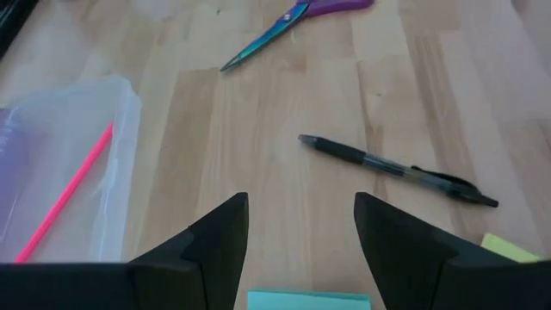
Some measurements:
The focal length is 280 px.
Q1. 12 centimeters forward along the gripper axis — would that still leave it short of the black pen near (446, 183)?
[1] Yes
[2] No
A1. 2

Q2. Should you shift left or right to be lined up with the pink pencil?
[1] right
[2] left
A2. 2

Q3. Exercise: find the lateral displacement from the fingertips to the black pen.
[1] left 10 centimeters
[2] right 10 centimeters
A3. 2

